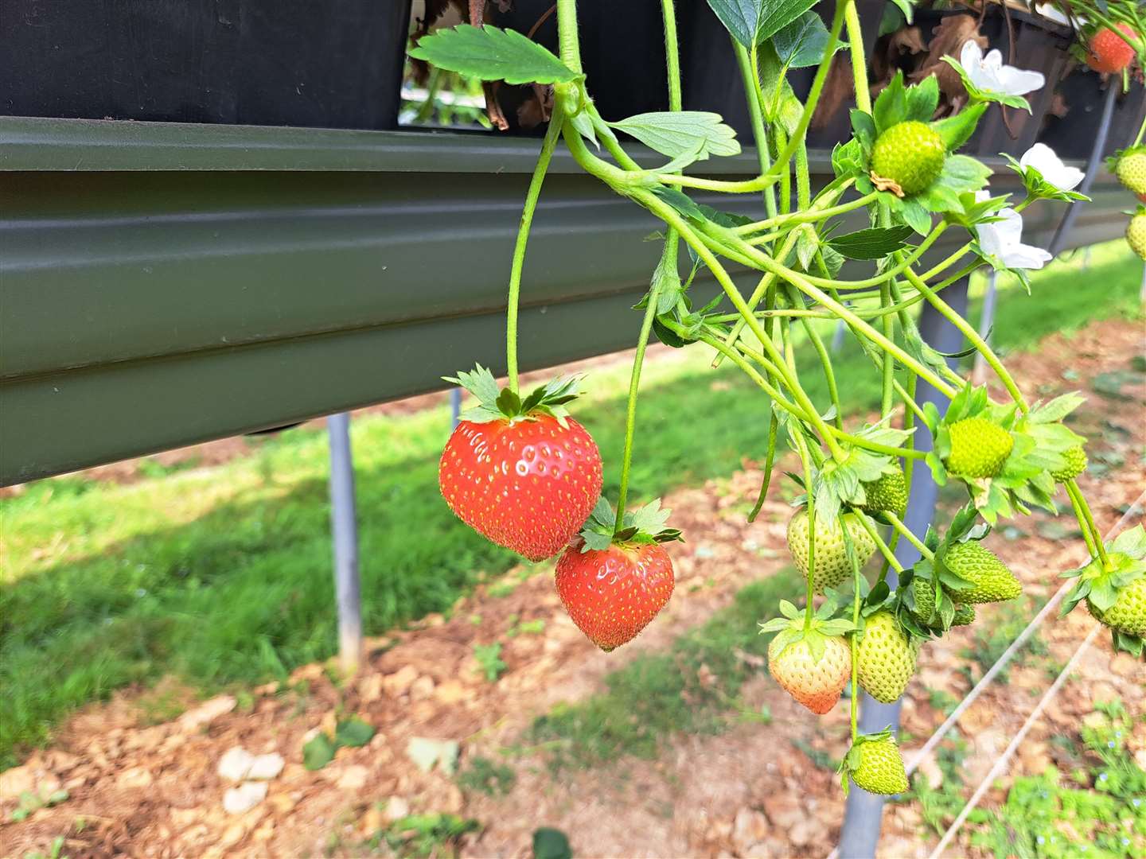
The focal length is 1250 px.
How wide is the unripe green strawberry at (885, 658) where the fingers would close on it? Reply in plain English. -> About 1.6 centimeters.
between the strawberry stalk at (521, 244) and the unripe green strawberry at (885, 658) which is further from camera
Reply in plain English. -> The unripe green strawberry, I'd say.
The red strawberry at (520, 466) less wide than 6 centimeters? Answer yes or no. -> Yes
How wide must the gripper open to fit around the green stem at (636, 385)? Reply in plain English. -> 0.2 centimeters or so.
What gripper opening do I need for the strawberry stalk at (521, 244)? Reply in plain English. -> That'd be about 0.3 centimeters.
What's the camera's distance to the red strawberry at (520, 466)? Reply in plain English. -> About 31.8 centimeters.
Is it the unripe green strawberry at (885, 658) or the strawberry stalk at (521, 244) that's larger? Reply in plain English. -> It'd be the strawberry stalk.
